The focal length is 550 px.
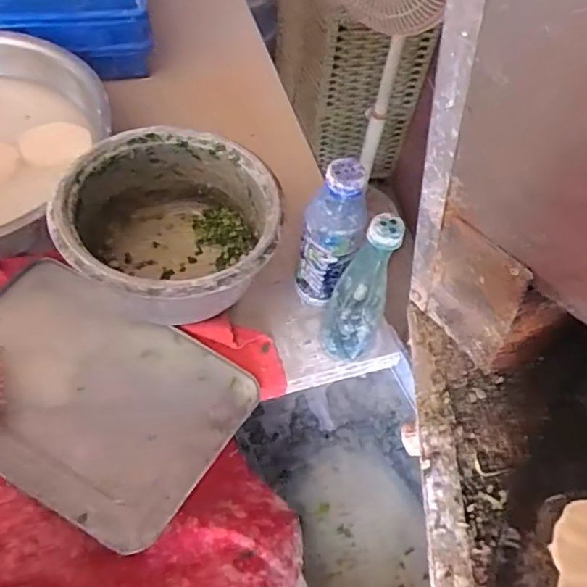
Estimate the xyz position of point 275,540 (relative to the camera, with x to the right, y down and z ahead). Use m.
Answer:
(-0.020, 0.272, 0.610)

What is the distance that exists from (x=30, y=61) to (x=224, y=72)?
1.199 ft

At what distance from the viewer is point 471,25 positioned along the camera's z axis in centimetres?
32.6

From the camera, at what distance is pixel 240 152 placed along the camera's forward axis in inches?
27.61

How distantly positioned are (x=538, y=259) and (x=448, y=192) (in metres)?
0.088

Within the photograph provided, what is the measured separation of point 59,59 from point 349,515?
0.792 m

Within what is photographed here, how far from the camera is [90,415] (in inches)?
24.54

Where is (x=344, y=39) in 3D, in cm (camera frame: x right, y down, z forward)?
(12.6, -62.6, 136.2)

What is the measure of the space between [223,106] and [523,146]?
851 mm

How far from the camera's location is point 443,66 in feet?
1.192

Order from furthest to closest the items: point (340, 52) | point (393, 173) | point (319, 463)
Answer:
point (393, 173), point (340, 52), point (319, 463)

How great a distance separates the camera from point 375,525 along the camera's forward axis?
841 mm

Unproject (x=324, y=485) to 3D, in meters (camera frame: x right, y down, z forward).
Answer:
(0.048, 0.301, 0.867)

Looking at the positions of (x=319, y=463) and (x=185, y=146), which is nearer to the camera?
(x=185, y=146)

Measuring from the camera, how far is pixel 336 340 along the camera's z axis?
650 mm

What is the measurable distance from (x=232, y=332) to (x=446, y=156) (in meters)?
0.347

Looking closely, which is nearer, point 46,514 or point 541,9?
point 541,9

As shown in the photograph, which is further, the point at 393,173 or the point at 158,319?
the point at 393,173

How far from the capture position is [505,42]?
31.6 cm

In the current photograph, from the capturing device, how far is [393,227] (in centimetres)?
50.7

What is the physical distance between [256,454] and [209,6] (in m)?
1.090

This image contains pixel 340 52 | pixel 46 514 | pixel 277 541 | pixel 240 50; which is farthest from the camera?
pixel 340 52

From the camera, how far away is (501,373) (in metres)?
0.565
